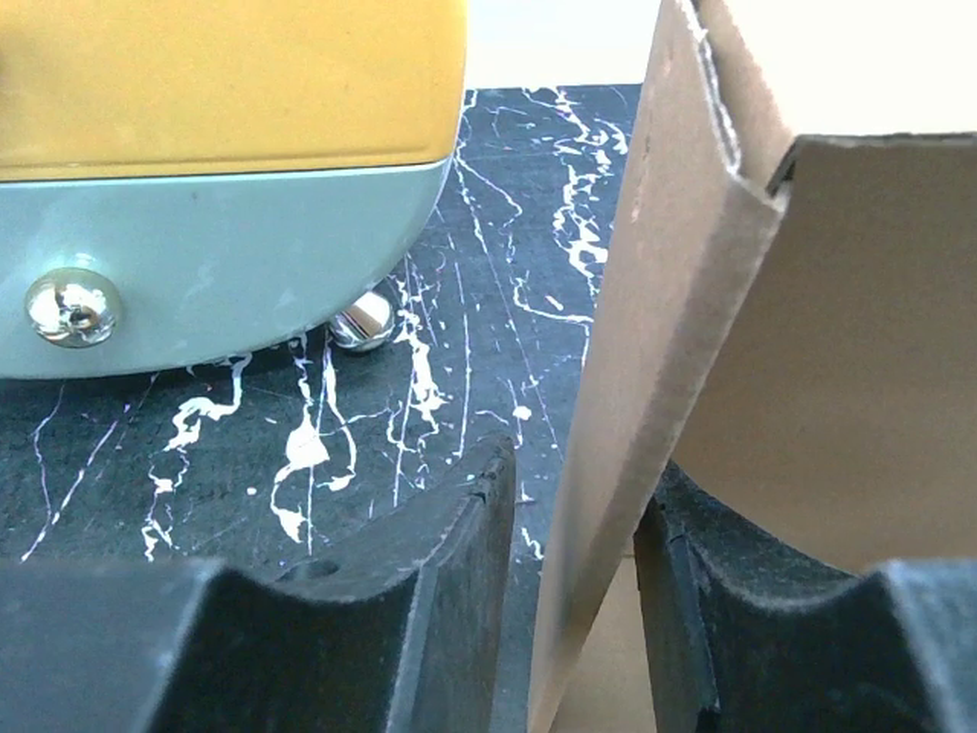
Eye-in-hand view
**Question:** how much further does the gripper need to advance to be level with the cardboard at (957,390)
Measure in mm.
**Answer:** Estimated 16 mm.

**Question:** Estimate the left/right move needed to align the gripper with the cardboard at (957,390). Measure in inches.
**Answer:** Maybe 4 in to the right.

